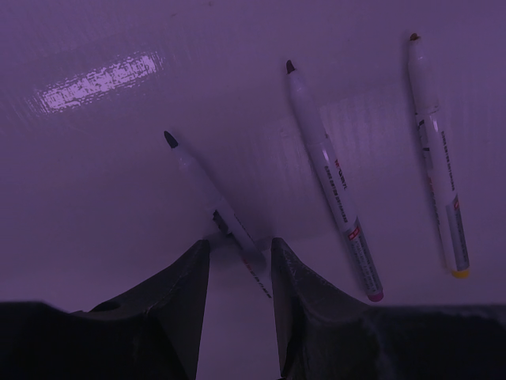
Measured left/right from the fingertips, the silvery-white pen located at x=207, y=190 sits 1.4 centimetres to the left.
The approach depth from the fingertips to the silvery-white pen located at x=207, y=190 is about 1.2 centimetres.
